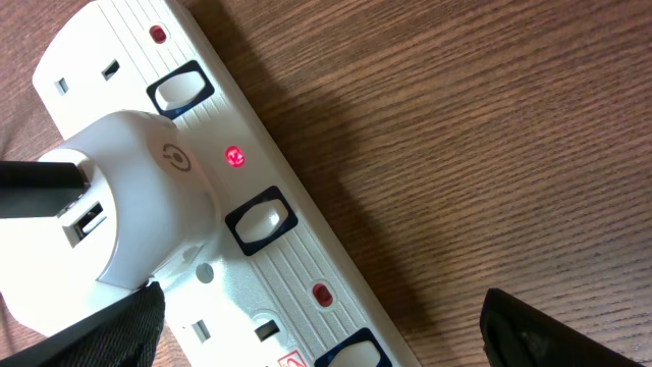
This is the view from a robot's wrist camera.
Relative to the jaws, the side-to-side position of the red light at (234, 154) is 0.03 m to the left.
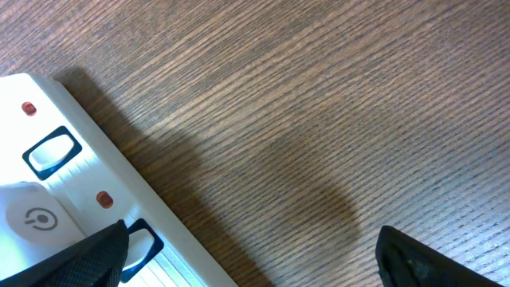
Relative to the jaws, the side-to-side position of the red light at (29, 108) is 0.10 m to the left.
